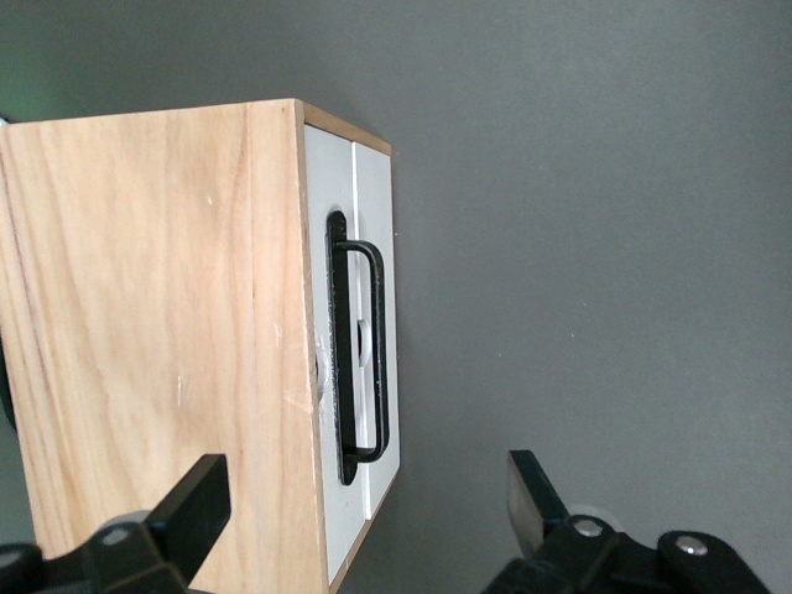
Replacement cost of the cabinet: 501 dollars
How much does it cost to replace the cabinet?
Replacing the cabinet costs 501 dollars.
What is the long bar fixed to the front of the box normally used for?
It is normally used as a handle to grip and pull something open.
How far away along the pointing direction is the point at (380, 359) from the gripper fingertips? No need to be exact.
225 mm
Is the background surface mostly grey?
Yes, it is.
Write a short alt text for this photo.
A wooden box with white front panels and a black handle sits against a plain grey surface, with gripper fingers at the bottom edge.
